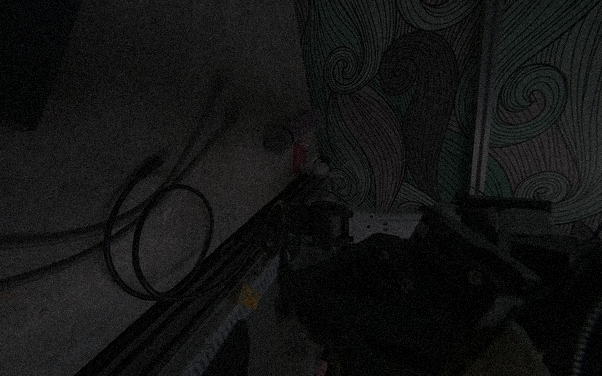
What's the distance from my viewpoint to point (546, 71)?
around 50.7 cm
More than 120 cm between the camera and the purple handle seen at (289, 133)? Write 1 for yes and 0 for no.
0
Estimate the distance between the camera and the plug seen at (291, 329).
around 9.9 cm
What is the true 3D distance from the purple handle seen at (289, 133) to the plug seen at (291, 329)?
around 41.5 cm
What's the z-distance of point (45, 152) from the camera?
around 19.5 cm
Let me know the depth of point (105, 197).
around 23.3 cm
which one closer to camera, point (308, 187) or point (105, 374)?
point (105, 374)
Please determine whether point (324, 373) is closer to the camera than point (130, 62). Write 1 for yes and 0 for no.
0
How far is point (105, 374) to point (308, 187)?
around 48.6 cm
